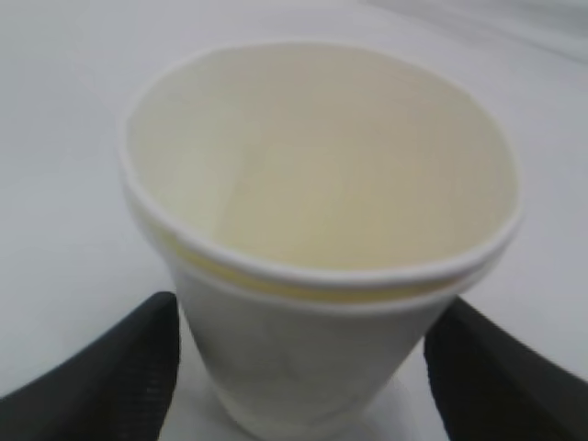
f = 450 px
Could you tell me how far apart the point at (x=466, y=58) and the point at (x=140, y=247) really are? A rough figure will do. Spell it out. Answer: twenty-four centimetres
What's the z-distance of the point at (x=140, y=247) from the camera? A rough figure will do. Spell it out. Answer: seventeen centimetres
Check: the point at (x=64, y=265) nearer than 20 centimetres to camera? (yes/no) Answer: yes
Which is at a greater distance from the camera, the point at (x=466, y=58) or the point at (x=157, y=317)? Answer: the point at (x=466, y=58)
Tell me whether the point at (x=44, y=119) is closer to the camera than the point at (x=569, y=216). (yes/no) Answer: no
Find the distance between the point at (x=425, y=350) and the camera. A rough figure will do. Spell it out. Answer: twelve centimetres
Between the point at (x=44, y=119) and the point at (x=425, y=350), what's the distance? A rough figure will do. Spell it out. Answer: twenty centimetres
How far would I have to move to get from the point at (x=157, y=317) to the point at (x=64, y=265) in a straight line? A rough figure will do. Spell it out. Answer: eight centimetres
